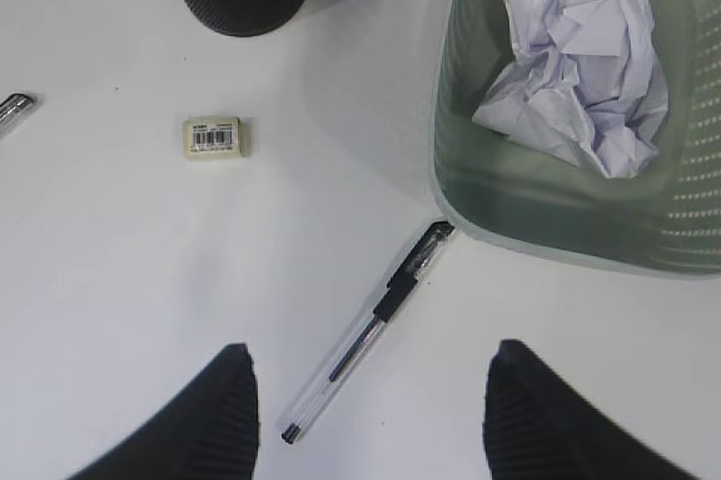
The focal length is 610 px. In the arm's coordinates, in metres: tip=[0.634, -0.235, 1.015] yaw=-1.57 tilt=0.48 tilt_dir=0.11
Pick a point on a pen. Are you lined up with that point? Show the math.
Pen: at (402, 285)
Going straight down, the gripper lands at: (382, 295)
Offset right in the image ≈ 0.011 m
Offset up in the image ≈ 0.006 m
Image right, in the arm's axes = (cos(yaw), sin(yaw)) = (cos(-1.57), sin(-1.57)) = (0.001, -1.000)
Image up, in the arm's axes = (-sin(yaw), cos(yaw)) = (1.000, 0.001)
Move = offset right × image right + offset up × image up = 0.011 × (0.001, -1.000) + 0.006 × (1.000, 0.001) = (0.006, -0.011) m
New position = tip + move = (0.634, -0.235) + (0.006, -0.011) = (0.640, -0.246) m
Distance to move = √(0.006² + (-0.011)²) = 0.013 m
Lined up (within 0.02 m)? 0.013 < 0.02, so yes
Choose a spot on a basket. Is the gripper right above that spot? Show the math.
Basket: at (558, 224)
Going straight down, the gripper lands at: (382, 295)
Offset right in the image ≈ 0.100 m
Offset up in the image ≈ 0.040 m
Image right, in the arm's axes = (cos(yaw), sin(yaw)) = (cos(-1.57), sin(-1.57)) = (0.001, -1.000)
Image up, in the arm's axes = (-sin(yaw), cos(yaw)) = (1.000, 0.001)
Move = offset right × image right + offset up × image up = 0.100 × (0.001, -1.000) + 0.040 × (1.000, 0.001) = (0.040, -0.100) m
New position = tip + move = (0.634, -0.235) + (0.040, -0.100) = (0.674, -0.335) m
Distance to move = √(0.040² + (-0.100)²) = 0.108 m
Lined up (within 0.02 m)? 0.108 ≥ 0.02, so no
